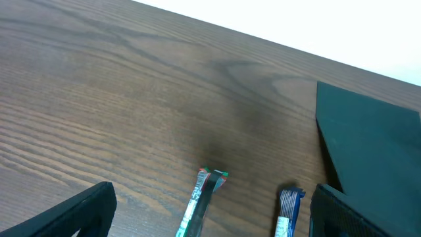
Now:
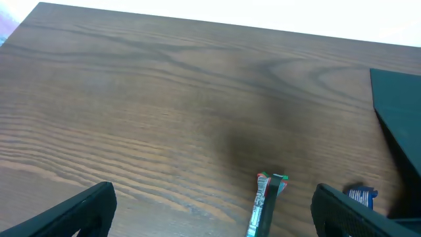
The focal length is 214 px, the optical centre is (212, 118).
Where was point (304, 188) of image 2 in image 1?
[242, 186]
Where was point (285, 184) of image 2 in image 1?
[223, 180]
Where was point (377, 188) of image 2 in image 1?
[306, 190]
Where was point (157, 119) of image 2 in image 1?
[104, 104]
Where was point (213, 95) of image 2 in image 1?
[167, 86]
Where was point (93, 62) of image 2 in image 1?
[39, 34]
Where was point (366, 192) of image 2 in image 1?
[295, 192]
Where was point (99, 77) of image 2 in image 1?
[45, 51]
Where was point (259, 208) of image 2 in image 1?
[194, 201]
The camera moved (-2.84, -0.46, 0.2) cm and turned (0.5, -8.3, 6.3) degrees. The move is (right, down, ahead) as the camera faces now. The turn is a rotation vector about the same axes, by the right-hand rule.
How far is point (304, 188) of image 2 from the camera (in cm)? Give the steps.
Same point in image 1: (242, 186)
Lens distortion: small
Without the rotation = (242, 186) rotated by (-0.5, 8.3, -6.3) degrees = (282, 185)
Parallax in x = 282 - 304 = -22 px
Pixels from centre = 282 - 212 = 70 px
Depth = (focal length × move right - pixels from centre × move ahead) / parallax = (214 × (-2.84) - 70 × 0.2) / (-22) = (-607.76 - 14) / (-22) = -621.76 / (-22) = 28.3 cm
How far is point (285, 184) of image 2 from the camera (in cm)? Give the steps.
Same point in image 1: (223, 180)
Lens distortion: small
Without the rotation = (223, 180) rotated by (-0.5, 8.3, -6.3) degrees = (262, 180)
Parallax in x = 262 - 285 = -23 px
Pixels from centre = 262 - 212 = 50 px
Depth = (focal length × move right - pixels from centre × move ahead) / parallax = (214 × (-2.84) - 50 × 0.2) / (-23) = (-607.76 - 10) / (-23) = -617.76 / (-23) = 26.9 cm
